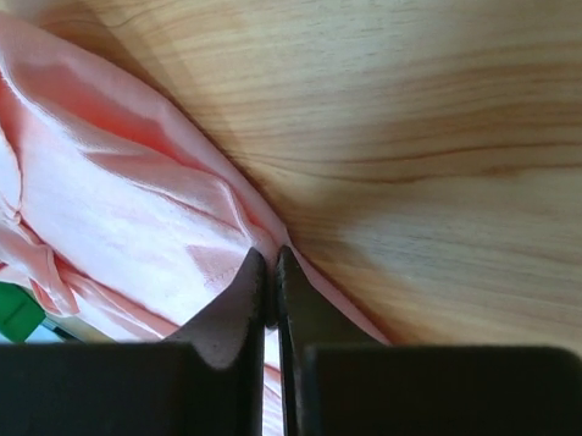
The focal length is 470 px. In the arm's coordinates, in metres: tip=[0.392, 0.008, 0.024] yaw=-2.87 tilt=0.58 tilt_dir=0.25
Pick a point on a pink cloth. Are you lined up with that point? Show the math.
Pink cloth: pixel (77, 189)
Spot straight below the gripper: (286, 240)
Error right in the picture ≈ -0.120 m
Error up in the picture ≈ -0.048 m, ignoring height (the point only appears above the landing spot because of the viewpoint)
Picture right, in the arm's axes = (cos(yaw), sin(yaw)) = (cos(-2.87), sin(-2.87)) = (-0.963, -0.268)
Picture up, in the arm's axes = (-sin(yaw), cos(yaw)) = (0.268, -0.963)
Move = error right × picture right + error up × picture up = -0.120 × (-0.963, -0.268) + (-0.048) × (0.268, -0.963) = (0.103, 0.078) m
Goal = tip + move = (0.392, 0.008) + (0.103, 0.078) = (0.495, 0.086) m
Length of the move = √(0.103² + 0.078²) = 0.129 m
Lined up (within 0.02 m)? 0.129 ≥ 0.02, so no
